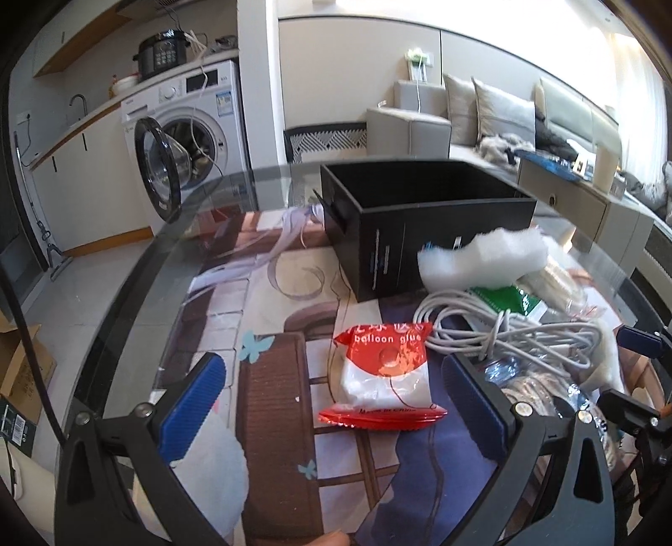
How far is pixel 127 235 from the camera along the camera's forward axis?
126.1cm

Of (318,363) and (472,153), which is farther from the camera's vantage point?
(472,153)

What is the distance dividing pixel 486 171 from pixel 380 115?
3.724 ft

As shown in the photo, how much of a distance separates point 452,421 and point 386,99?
175.7 centimetres

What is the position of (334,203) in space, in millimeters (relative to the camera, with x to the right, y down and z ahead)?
(0, -64, 209)

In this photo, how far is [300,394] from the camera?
5.45 inches

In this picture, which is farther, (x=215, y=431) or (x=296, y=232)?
(x=296, y=232)

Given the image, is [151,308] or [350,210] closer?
[350,210]

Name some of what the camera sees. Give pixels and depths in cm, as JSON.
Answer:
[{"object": "red-and-white balloon glue packet", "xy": [384, 374], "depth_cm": 12.3}, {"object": "open black box", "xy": [420, 210], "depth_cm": 14.7}]

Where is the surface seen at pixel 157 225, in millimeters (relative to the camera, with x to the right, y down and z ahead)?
(-965, -295, 1144)

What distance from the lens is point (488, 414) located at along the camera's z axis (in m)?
0.068

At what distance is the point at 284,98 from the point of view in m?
1.299

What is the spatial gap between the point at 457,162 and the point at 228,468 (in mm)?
334

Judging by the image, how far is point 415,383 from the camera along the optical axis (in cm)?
11.7

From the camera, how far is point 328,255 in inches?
9.62

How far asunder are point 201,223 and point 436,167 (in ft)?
1.030

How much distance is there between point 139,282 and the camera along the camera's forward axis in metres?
0.236

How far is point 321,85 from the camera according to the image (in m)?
1.264
